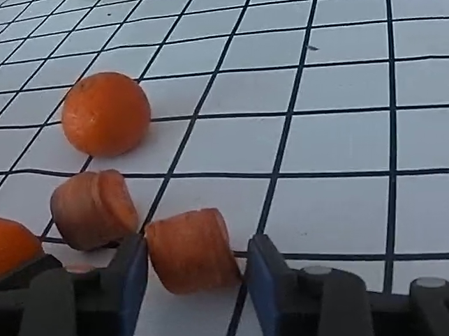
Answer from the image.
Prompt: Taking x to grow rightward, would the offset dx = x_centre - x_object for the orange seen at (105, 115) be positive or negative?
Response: positive

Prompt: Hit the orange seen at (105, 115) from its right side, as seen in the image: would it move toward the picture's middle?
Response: no

